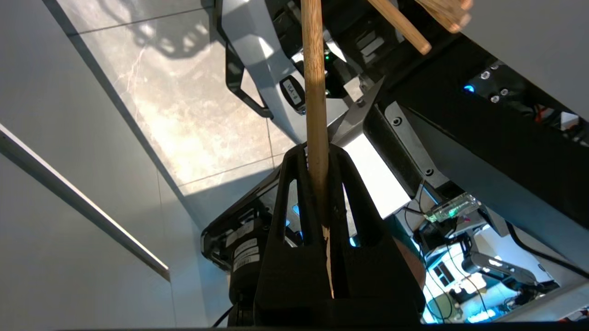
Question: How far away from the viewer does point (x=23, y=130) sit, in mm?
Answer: 353 millimeters.

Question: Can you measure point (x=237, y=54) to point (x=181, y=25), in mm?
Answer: 243 millimeters.

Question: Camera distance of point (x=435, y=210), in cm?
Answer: 42.3 centimeters.

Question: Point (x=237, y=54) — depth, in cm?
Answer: 57.6 centimeters.

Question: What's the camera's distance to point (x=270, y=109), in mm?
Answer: 698 millimeters.

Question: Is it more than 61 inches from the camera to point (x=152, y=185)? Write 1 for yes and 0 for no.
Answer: 0

